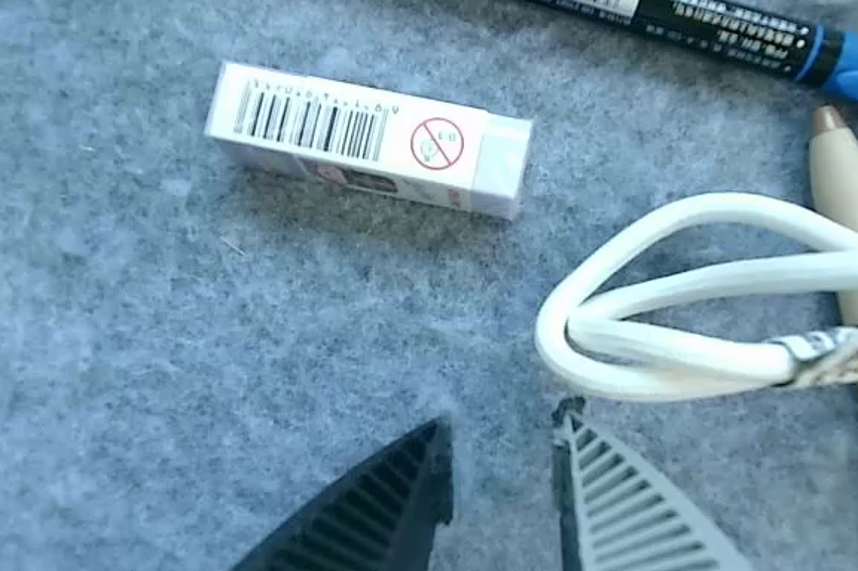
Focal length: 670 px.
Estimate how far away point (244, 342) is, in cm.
13.7
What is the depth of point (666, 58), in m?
0.14
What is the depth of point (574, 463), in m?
0.11
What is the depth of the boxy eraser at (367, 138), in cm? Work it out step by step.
Physical size: about 5.9 cm
Edge pixels: (209, 107), (524, 170)
Size in the image = sqrt((524 - 209)^2 + (170 - 107)^2) = 321 px
Depth = focal length * physical size / size in the image = 670 * 5.9 / 321 = 12.3 cm
